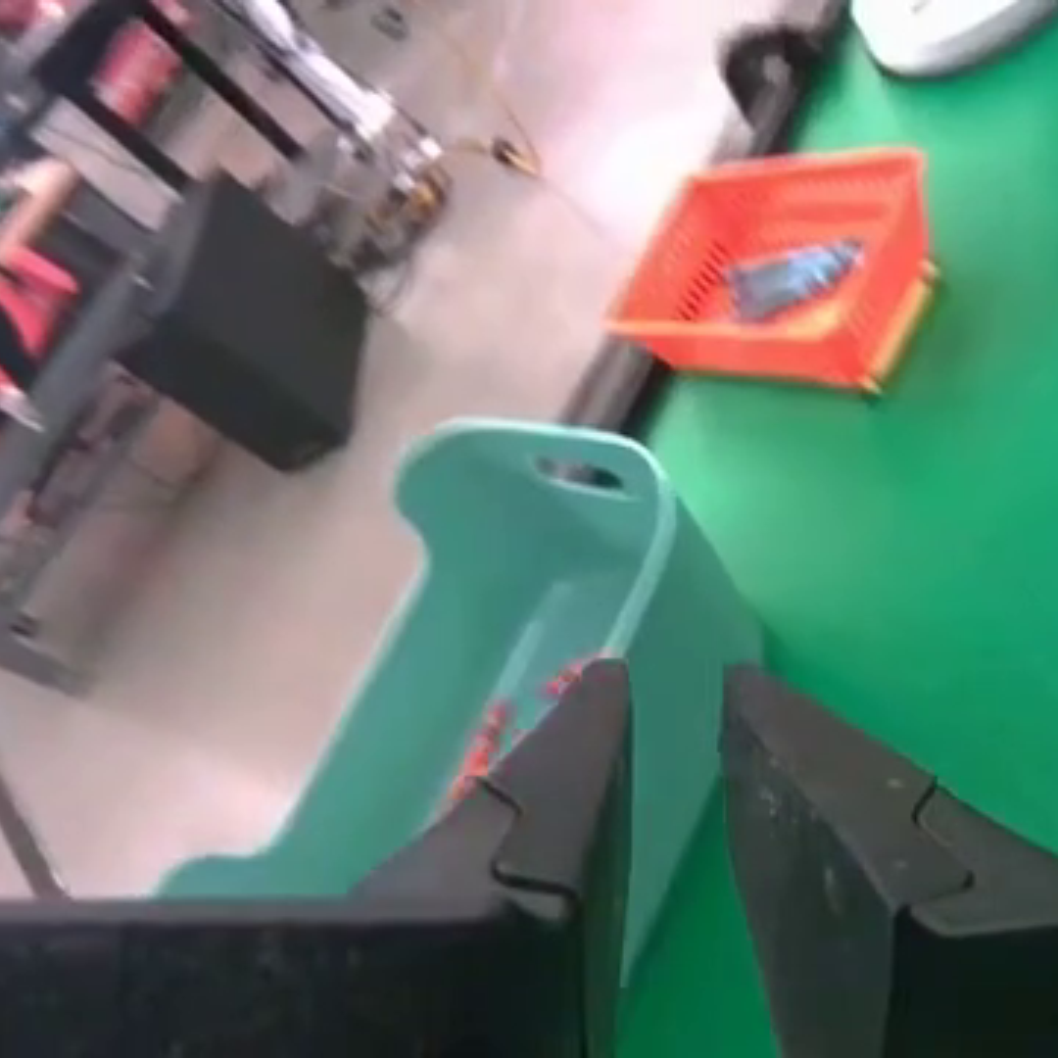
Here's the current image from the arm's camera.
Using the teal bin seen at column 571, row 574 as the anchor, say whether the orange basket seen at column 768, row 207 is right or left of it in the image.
right

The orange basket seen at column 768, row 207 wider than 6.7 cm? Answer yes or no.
yes

